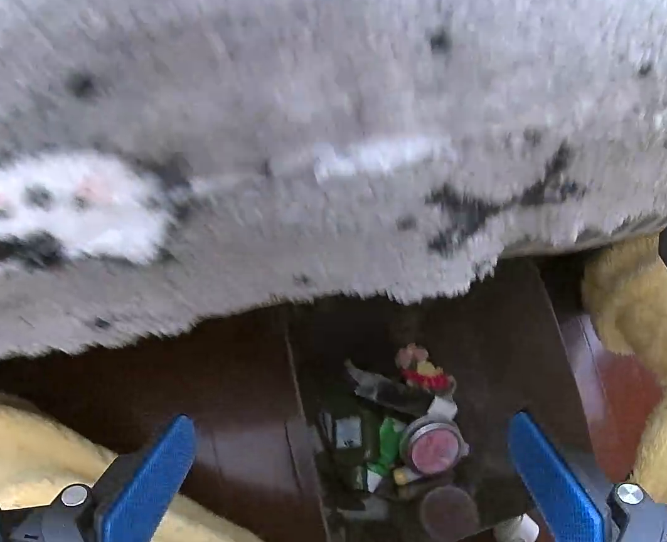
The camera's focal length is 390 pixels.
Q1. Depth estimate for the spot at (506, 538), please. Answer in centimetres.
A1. Depth: 31.8cm.

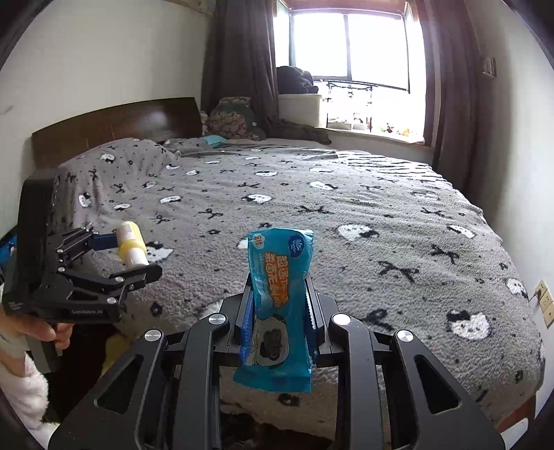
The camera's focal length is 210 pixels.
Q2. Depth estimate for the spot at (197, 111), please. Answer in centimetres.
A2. Depth: 168.9cm.

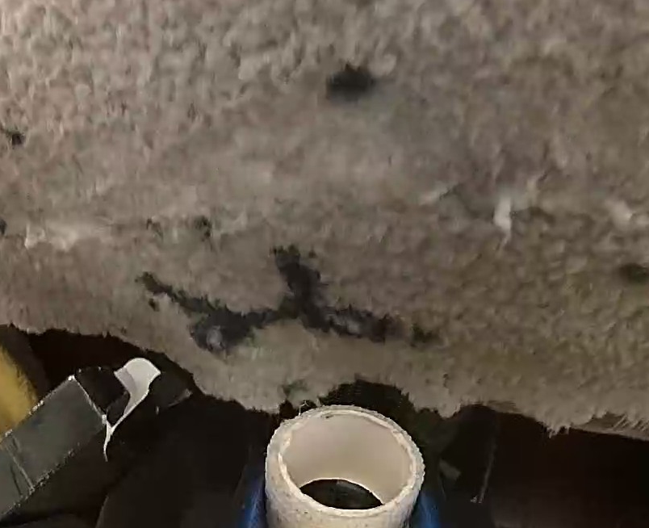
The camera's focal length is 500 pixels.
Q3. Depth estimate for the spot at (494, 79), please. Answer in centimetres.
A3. Depth: 6.9cm.

